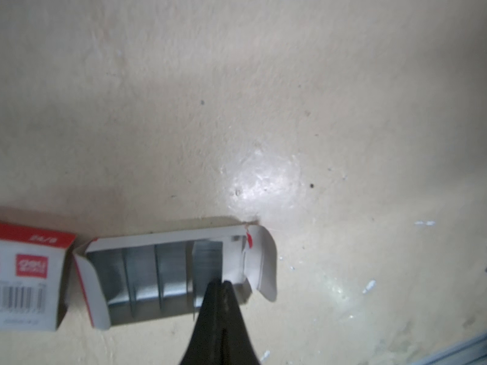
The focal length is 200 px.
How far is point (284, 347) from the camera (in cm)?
13.6
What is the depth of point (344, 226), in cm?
11.3
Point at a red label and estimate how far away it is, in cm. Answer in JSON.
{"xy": [31, 265], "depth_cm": 7.5}
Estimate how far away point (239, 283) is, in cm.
10.6
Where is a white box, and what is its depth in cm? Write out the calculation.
Pixel: (0, 261)
Endpoints: (2, 328), (7, 223)
Size in pixels = √((7 - 2)² + (328 - 223)²) = 105 px
Physical size ≈ 4.0 cm
Distance from the camera = focal length × physical size / size in pixels = 200 × 4.0 / 105 = 7.6 cm
